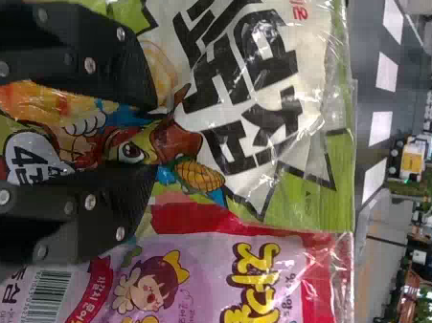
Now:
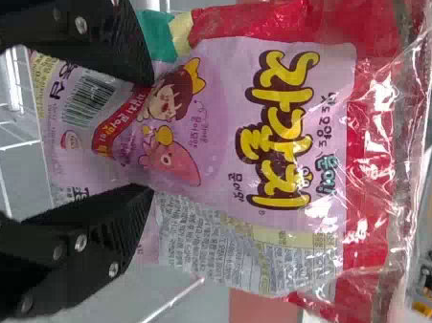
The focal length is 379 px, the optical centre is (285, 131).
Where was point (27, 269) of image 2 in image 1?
on the gripper
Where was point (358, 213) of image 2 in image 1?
out of view
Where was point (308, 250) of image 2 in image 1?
out of view
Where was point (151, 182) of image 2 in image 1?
out of view
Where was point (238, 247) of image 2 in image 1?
out of view
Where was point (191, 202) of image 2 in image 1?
out of view
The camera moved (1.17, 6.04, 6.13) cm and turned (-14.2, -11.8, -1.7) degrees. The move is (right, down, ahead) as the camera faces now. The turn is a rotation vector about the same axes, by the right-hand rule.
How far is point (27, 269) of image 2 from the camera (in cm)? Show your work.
Match in image 1: it moves with the camera, so can't triangulate
Depth by eye ≈ 11.3 cm
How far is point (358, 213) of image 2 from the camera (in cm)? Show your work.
Match in image 1: out of view, so can't triangulate
Depth by eye ≈ 16.4 cm
